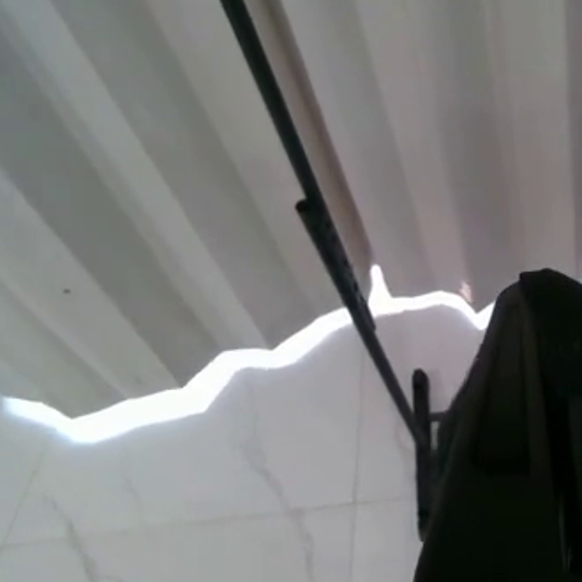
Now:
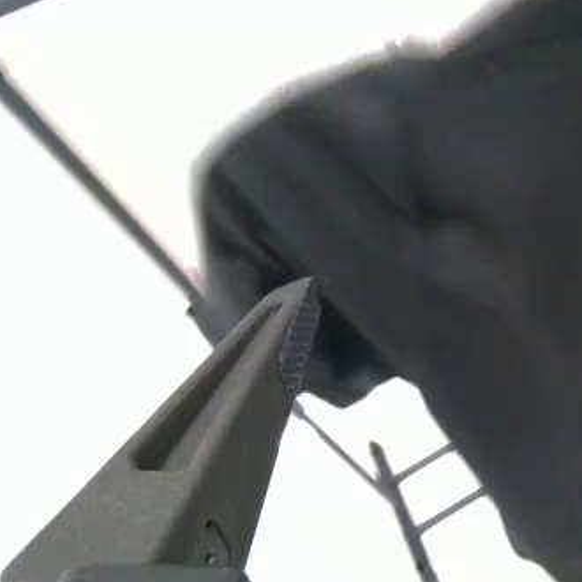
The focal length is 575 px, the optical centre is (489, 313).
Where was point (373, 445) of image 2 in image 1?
[415, 372]
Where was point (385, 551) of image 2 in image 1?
[397, 482]
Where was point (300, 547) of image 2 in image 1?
[321, 445]
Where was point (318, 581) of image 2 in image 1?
[327, 483]
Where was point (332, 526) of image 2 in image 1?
[356, 438]
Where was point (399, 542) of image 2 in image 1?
[412, 479]
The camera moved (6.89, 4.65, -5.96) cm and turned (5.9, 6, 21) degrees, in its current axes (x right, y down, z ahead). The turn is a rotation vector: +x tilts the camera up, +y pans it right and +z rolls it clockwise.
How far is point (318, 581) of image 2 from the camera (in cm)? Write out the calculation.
Match in image 1: (327, 483)
Lens distortion: small
Corrected for the turn = (327, 483) rotated by (-5.9, -6, -21) degrees = (342, 617)
Disparity in y = 617 − 581 = 36 px
Pixels from centre = 617 − 313 = 304 px
Depth = (focal length × move down − pixels from centre × move ahead) ÷ disparity = (575 × 4.65 − 304 × (-5.96)) ÷ 36 = (2673.75 − (-1811.84)) ÷ 36 = 4485.59 ÷ 36 = 124.6 cm
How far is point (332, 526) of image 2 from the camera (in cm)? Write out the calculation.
Match in image 1: (356, 438)
Lens distortion: small
Corrected for the turn = (356, 438) rotated by (-5.9, -6, -21) degrees = (355, 558)
Disparity in y = 558 − 526 = 32 px
Pixels from centre = 558 − 313 = 245 px
Depth = (focal length × move down − pixels from centre × move ahead) ÷ disparity = (575 × 4.65 − 245 × (-5.96)) ÷ 32 = (2673.75 − (-1460.2)) ÷ 32 = 4133.95 ÷ 32 = 129.2 cm
